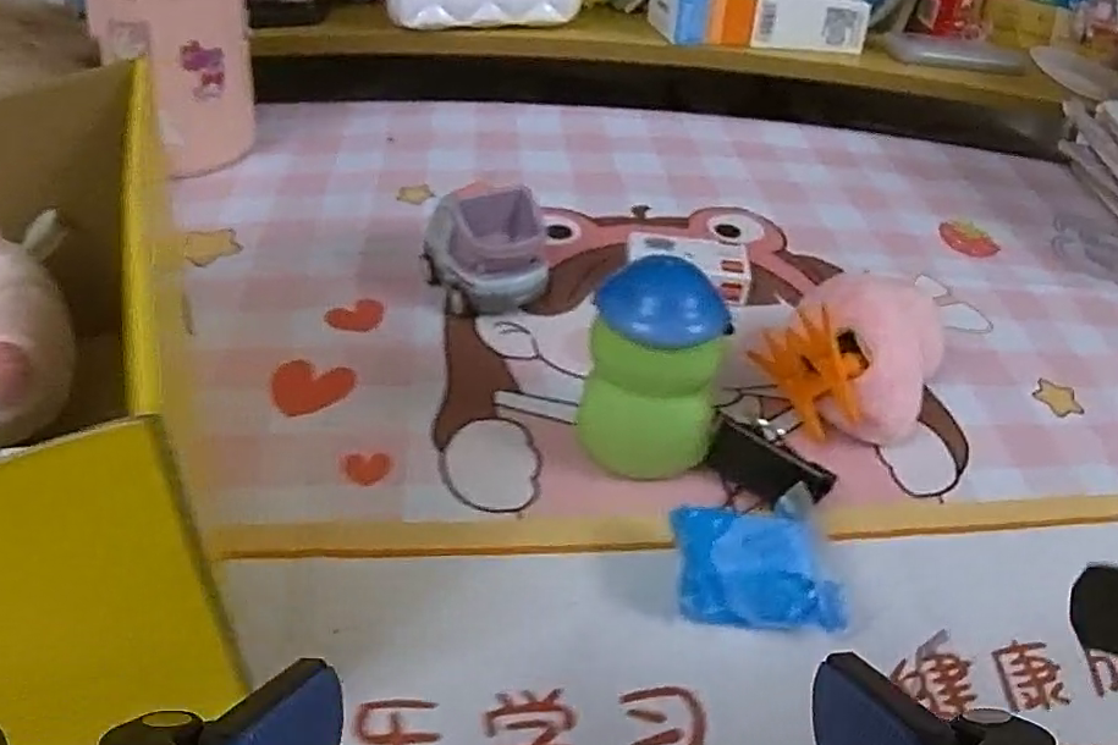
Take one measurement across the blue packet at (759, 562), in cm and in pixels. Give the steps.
Real size ≈ 3.4 cm
Endpoints: (757, 628), (761, 513)
Apparent size = √((761 - 757)² + (628 - 513)²) = 115 px
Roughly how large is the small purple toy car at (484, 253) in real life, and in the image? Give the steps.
Real size ≈ 5.3 cm
Endpoints: (478, 184), (490, 313)
Apparent size = √((490 - 478)² + (313 - 184)²) = 130 px
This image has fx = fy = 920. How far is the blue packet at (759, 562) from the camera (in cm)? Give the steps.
Distance = focal length × real size / apparent size = 920 × 3.4 / 115 = 27.2 cm
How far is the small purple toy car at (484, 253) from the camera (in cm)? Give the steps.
Distance = focal length × real size / apparent size = 920 × 5.3 / 130 = 37.5 cm
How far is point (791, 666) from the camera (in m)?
0.262
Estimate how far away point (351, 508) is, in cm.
29.2
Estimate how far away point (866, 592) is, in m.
0.284
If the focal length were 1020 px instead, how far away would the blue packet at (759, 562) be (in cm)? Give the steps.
Distance = focal length × real size / apparent size = 1020 × 3.4 / 115 = 30.2 cm
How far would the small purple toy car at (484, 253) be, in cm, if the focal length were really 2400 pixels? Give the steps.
Distance = focal length × real size / apparent size = 2400 × 5.3 / 130 = 97.8 cm
